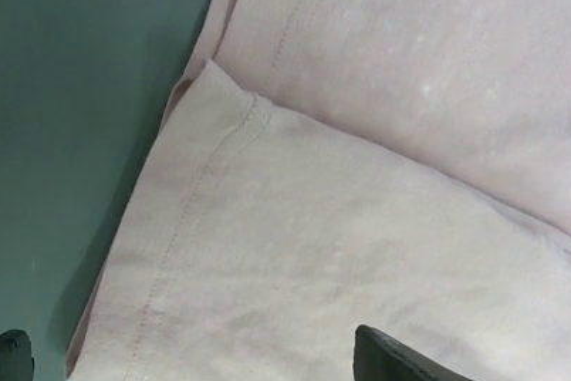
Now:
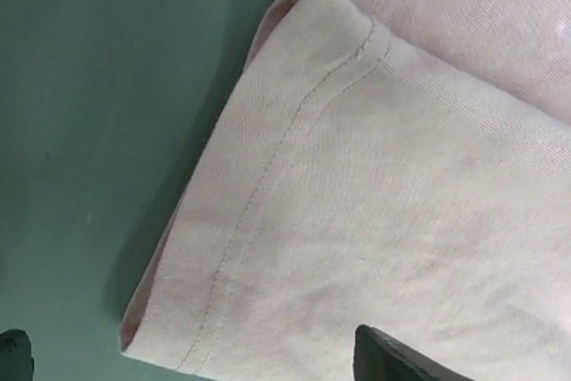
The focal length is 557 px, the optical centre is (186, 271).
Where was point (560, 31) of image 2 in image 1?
[426, 93]
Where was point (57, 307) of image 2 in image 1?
hidden
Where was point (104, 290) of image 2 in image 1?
[49, 327]
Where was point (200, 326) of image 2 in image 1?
[134, 354]
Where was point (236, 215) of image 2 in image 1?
[160, 257]
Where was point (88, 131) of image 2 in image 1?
[27, 192]
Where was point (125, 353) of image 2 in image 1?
[69, 380]
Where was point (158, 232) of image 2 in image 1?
[94, 274]
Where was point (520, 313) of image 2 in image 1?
[422, 329]
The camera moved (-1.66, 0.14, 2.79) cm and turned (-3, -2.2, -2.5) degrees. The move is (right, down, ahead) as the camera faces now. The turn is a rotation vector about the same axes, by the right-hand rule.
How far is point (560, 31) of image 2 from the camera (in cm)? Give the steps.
Same point in image 1: (426, 93)
Lens distortion: too large to triangulate
Estimated depth ≈ 16.9 cm
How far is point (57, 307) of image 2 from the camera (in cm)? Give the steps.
Same point in image 1: hidden, so can't triangulate
Estimated depth ≈ 17.3 cm
